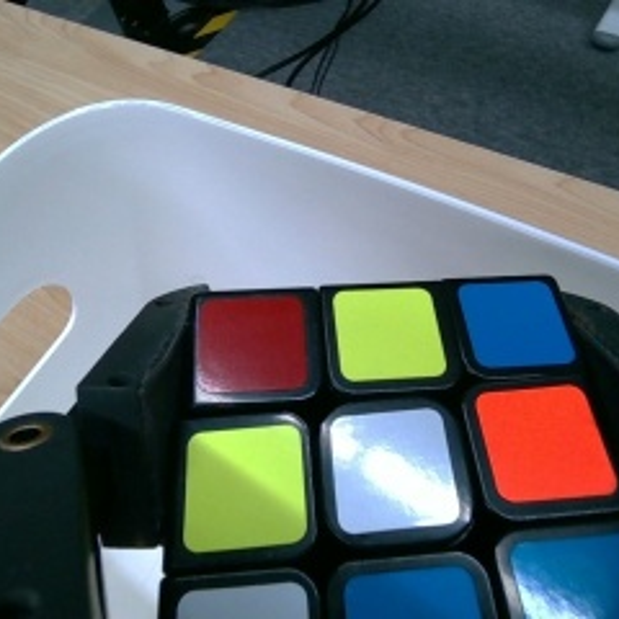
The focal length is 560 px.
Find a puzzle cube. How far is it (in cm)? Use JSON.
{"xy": [388, 437], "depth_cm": 7.9}
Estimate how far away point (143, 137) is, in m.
0.16
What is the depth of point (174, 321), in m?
0.09
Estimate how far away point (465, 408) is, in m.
0.08
